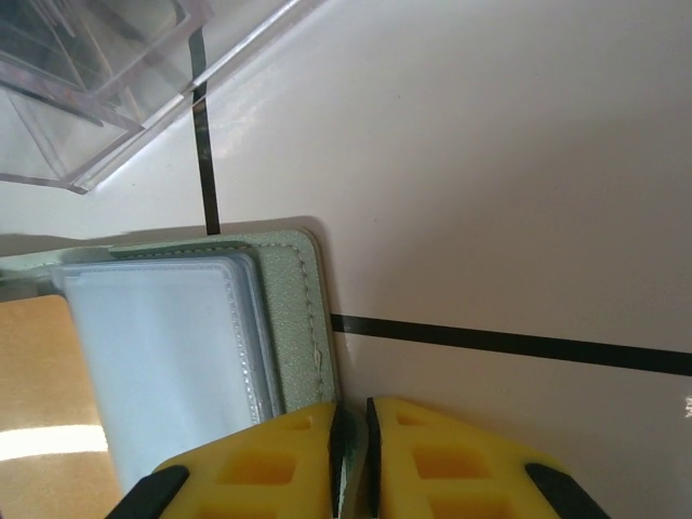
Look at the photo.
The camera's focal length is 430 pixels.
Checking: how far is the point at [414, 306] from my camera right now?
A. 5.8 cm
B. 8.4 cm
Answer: B.
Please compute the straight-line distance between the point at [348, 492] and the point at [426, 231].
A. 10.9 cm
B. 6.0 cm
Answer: B.
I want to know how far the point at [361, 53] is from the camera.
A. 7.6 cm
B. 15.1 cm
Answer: A.
